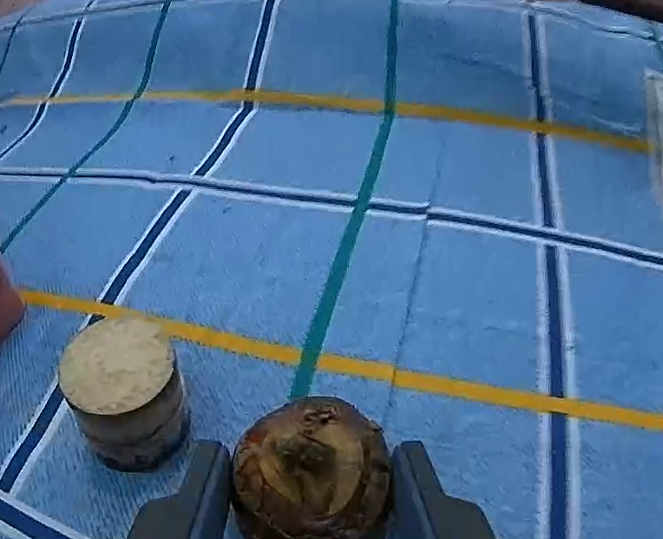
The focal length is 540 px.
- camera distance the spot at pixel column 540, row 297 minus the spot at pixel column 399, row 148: -7 cm
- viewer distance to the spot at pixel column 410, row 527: 9 cm
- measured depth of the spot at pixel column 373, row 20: 27 cm
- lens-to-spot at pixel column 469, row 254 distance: 19 cm
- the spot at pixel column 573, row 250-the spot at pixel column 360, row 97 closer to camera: The spot at pixel column 573, row 250
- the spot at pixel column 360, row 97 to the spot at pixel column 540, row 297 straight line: 15 cm
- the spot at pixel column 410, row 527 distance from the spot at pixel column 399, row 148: 19 cm
